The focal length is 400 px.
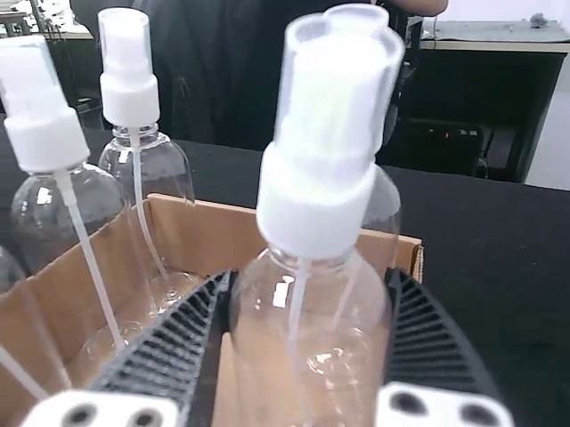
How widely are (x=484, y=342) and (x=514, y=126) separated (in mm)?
1336

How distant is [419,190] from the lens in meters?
0.326

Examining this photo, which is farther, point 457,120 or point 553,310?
point 457,120

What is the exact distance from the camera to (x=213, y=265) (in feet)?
0.816

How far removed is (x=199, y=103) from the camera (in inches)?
24.29

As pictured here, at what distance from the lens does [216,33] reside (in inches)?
22.37

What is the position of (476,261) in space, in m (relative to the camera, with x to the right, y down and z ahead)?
(0.123, 0.033, 0.253)

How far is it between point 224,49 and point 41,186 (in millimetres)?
494

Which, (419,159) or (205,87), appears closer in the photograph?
(205,87)

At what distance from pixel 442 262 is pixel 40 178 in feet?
0.723

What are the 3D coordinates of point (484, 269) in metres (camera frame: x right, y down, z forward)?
(0.124, 0.038, 0.246)

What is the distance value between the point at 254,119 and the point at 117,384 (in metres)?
0.595

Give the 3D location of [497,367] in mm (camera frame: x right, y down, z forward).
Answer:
(102, 75, 189)

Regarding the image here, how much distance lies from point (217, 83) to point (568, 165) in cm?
121.3

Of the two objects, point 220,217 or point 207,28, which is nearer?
point 220,217

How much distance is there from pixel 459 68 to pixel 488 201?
1099 mm

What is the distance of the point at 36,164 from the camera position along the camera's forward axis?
0.131 m

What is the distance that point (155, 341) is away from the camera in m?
0.096

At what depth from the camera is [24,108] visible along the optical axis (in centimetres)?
12.5

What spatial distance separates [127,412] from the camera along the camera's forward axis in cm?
7.4

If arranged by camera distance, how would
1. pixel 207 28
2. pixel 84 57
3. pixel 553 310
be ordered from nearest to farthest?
pixel 553 310 < pixel 207 28 < pixel 84 57

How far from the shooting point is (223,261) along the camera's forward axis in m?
0.243

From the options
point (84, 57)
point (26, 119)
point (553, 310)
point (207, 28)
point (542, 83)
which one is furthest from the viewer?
point (84, 57)
